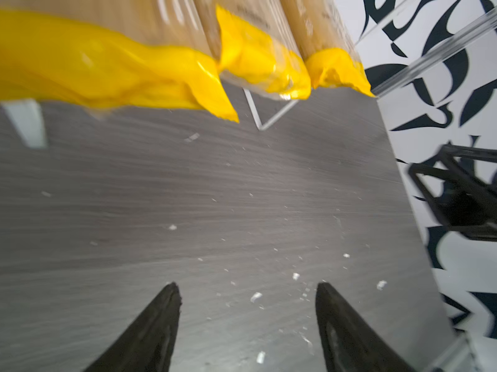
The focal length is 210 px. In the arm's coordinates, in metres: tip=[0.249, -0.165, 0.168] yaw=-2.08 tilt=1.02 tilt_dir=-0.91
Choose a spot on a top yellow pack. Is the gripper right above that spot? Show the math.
Top yellow pack: pixel (105, 55)
Going straight down, the gripper lands at: (163, 290)
Offset right in the image ≈ -0.070 m
Offset up in the image ≈ 0.068 m
Image right, in the arm's axes = (cos(yaw), sin(yaw)) = (cos(-2.08), sin(-2.08)) = (-0.487, -0.873)
Image up, in the arm's axes = (-sin(yaw), cos(yaw)) = (0.873, -0.487)
Move = offset right · image right + offset up · image up = -0.070 · (-0.487, -0.873) + 0.068 · (0.873, -0.487) = (0.093, 0.028) m
Goal = tip + move = (0.249, -0.165) + (0.093, 0.028) = (0.342, -0.137) m
Distance to move = √(0.093² + 0.028²) = 0.097 m
Lined up (within 0.02 m)? 0.097 ≥ 0.02, so no
